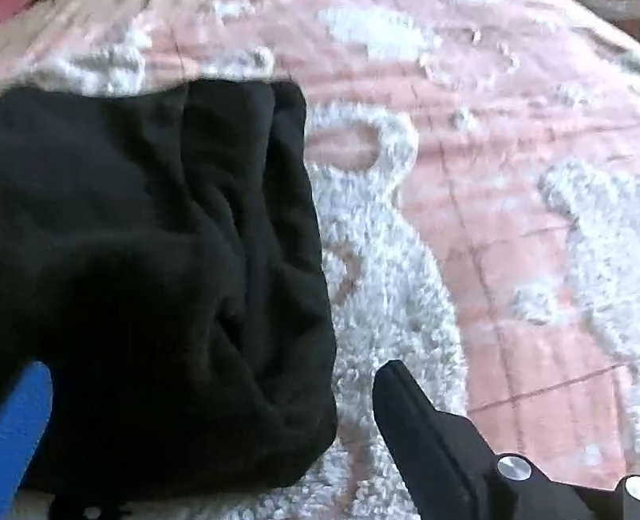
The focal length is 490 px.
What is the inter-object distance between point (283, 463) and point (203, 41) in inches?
15.82

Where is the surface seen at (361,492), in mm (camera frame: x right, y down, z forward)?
(16, 72, 142)

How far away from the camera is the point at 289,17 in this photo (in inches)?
17.52

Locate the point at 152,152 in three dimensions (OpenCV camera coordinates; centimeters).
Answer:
(-7.3, -4.8, 20.3)

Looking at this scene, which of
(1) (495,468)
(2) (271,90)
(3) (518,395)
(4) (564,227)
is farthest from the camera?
(2) (271,90)

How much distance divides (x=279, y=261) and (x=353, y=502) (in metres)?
0.087

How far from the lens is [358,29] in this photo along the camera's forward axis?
0.400 m

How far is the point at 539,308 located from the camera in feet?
0.602

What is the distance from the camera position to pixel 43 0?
72.0 centimetres

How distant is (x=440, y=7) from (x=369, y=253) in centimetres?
34.2

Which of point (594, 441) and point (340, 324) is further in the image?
point (340, 324)

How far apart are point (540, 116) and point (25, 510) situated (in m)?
0.343

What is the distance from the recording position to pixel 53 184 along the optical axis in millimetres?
181

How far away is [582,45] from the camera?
36.0cm

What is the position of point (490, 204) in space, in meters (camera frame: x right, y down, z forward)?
(0.086, -0.026, 0.233)

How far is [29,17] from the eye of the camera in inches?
25.53

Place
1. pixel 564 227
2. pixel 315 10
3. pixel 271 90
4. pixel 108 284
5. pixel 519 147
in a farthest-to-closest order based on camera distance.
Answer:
1. pixel 315 10
2. pixel 519 147
3. pixel 271 90
4. pixel 564 227
5. pixel 108 284

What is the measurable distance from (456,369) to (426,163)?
0.419 ft

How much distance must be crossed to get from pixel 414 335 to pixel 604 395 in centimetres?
8.0

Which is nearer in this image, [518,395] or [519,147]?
[518,395]

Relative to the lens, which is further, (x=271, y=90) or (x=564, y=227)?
(x=271, y=90)

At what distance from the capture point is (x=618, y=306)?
18.1 centimetres

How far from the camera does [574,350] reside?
16.9 cm
